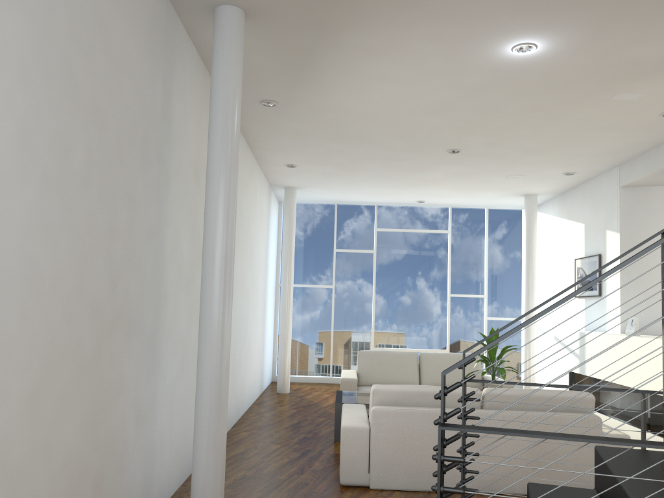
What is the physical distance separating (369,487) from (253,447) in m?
1.15

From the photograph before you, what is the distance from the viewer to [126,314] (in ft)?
7.40

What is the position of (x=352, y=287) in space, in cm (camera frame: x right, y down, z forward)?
(28, 32, 775)

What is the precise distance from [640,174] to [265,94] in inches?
131

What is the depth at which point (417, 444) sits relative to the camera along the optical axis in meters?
3.18

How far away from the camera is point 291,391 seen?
22.1 feet

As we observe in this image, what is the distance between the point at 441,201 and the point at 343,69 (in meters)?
4.26

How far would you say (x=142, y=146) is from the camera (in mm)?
2376

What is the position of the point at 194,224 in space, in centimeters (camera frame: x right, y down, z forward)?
(-78, -23, 328)

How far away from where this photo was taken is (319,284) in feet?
25.5

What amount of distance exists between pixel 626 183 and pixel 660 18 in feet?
9.13

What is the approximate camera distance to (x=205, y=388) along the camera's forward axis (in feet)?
8.45

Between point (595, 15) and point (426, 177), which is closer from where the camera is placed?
point (595, 15)

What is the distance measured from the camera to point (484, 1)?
8.56 ft

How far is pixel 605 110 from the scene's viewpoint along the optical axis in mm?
3942

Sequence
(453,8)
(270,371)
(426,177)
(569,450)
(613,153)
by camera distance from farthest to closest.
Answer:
1. (270,371)
2. (426,177)
3. (613,153)
4. (569,450)
5. (453,8)

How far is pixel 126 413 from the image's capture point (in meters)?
2.29

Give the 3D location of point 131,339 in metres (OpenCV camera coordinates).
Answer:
(-0.81, 0.30, 2.32)

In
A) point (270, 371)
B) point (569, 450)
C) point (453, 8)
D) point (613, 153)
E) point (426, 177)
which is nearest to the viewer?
point (453, 8)

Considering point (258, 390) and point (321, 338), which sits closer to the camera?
point (258, 390)

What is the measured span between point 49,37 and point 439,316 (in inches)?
262

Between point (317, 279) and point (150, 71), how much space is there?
5.45m

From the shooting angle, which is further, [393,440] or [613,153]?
[613,153]
